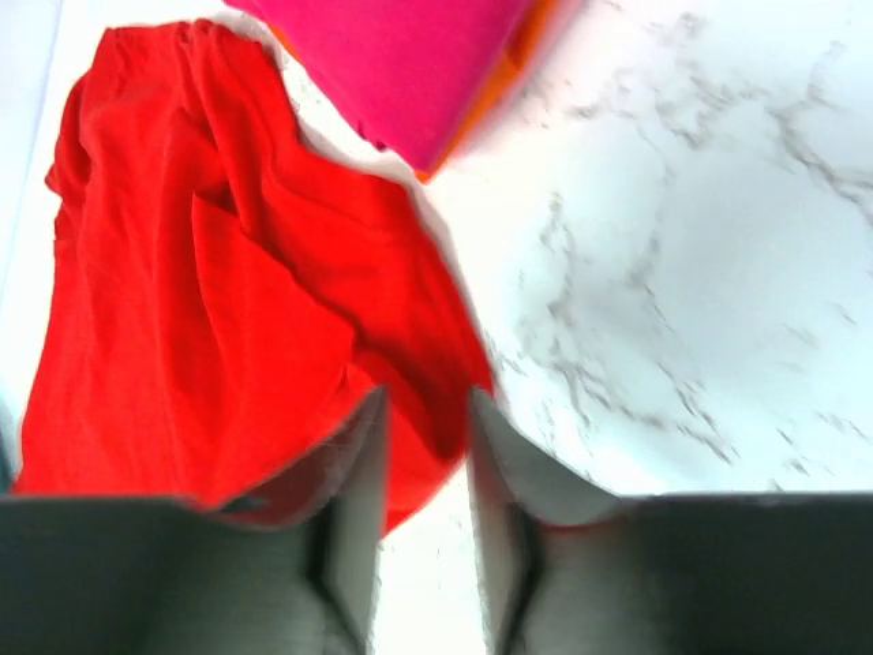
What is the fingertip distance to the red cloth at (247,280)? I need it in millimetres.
142 millimeters
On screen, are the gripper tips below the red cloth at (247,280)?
yes
